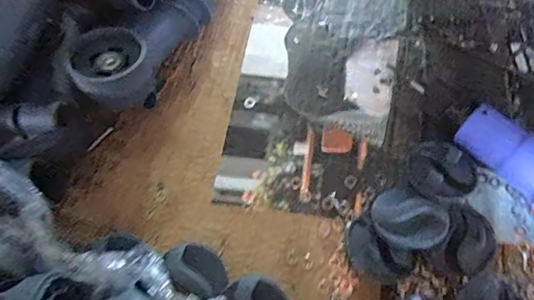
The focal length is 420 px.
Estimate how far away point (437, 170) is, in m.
0.330
